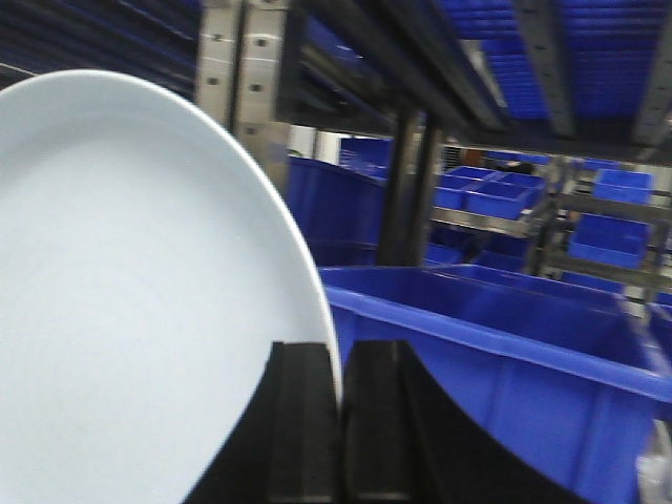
- How far into the scene is the white plate near 126,315, counting from the camera? Round it.
- Roughly 17 cm.
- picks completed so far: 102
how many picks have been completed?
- 102 picks
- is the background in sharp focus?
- no, it's a bit blurry
- Looking at this photo, what's the depth of the point at 356,317? Round it.
- Roughly 48 cm.
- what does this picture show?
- a smooth white rounded object sits close to the camera by a dark gripper, with blue bins and metal racking behind it.
- In this image, is the blue bin near 504,357 over 80 cm away from the camera? Yes or no?
- No.
- Tell me how far into the scene the point at 256,389 sits, measured from the camera. Round it.
- Roughly 10 cm.
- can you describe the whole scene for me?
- a big white rounded object fills the left side of the view, right next to dark gripper parts at the bottom. behind it there are blue plastic bins, with more blue containers on metal racks further back. it looks like some kind of storage area.
